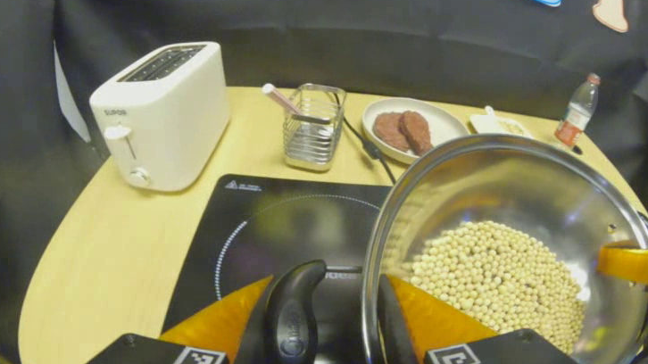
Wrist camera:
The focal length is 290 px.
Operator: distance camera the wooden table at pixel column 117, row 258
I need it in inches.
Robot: 11.5
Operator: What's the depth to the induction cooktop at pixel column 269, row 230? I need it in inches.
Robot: 11.8
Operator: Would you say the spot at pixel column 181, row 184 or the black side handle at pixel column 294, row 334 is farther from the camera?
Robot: spot at pixel column 181, row 184
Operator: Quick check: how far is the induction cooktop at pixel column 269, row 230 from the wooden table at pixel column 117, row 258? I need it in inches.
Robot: 8.7
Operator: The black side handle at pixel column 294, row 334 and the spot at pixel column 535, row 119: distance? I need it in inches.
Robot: 34.4
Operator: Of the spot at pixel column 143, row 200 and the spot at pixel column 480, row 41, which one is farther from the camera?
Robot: spot at pixel column 480, row 41
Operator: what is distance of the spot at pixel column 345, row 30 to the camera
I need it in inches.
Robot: 21.1
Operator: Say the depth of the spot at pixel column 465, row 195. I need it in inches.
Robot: 8.7
